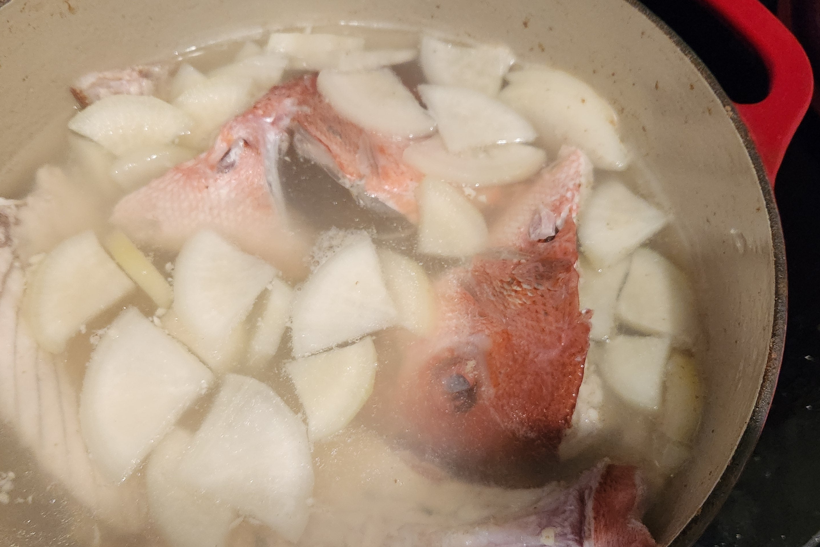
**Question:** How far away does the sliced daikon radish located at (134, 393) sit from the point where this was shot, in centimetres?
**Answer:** 23.9

